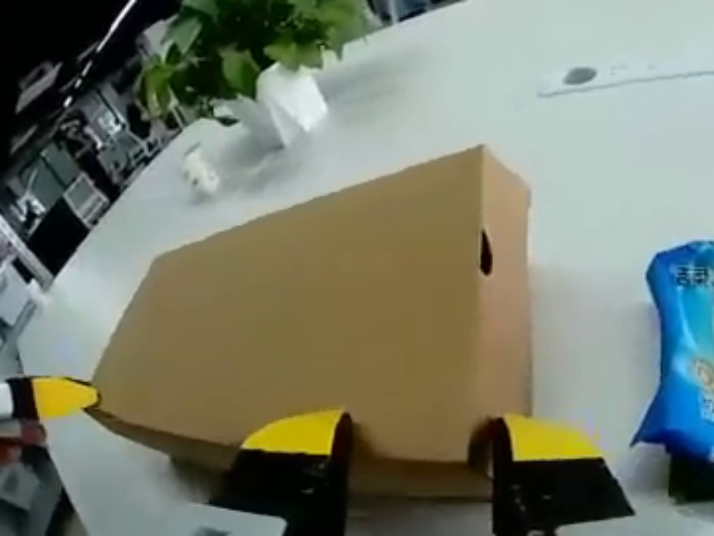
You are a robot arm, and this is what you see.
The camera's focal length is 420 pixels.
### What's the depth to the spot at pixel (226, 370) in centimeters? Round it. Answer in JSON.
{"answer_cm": 17}

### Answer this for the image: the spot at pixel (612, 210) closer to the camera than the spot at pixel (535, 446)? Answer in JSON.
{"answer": false}

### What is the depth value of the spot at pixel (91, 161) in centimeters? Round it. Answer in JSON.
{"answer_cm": 465}

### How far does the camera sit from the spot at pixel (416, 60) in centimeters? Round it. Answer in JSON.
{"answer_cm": 66}

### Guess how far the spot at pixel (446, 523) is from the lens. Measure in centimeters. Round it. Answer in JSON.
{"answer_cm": 17}

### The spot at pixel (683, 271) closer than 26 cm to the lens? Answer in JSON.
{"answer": true}

